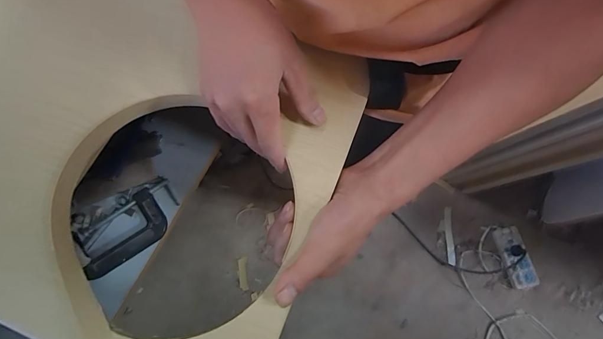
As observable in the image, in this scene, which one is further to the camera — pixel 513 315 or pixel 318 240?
pixel 513 315

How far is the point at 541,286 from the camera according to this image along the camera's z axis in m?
1.111

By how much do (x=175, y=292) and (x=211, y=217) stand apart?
0.268 meters

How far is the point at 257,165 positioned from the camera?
1.279 meters

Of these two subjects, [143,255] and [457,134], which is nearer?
[457,134]

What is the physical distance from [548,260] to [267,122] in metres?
1.242

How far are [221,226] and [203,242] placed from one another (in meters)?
0.078

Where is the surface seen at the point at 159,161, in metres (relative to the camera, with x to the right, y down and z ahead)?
(-0.302, -0.016, 0.732)

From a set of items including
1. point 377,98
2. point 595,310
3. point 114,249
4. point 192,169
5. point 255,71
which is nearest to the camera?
point 255,71

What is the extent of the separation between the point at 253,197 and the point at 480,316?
83.7 centimetres

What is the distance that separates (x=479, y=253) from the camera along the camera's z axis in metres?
1.156

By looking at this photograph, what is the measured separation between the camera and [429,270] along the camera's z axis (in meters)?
1.151

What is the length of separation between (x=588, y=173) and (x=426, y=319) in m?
0.661

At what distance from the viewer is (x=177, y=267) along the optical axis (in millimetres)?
1152

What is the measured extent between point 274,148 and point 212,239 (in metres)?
0.980

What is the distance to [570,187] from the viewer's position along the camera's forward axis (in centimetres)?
108.8

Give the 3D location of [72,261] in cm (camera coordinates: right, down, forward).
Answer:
(-20.1, 8.1, 30.3)

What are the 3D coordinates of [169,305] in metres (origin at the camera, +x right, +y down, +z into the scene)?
(-0.427, 0.439, 1.118)

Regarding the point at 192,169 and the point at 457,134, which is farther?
the point at 192,169

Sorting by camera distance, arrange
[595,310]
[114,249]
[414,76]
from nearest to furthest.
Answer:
1. [414,76]
2. [114,249]
3. [595,310]

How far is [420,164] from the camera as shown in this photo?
291 millimetres

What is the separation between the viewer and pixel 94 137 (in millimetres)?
333

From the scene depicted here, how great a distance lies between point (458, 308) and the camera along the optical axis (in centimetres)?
110.3
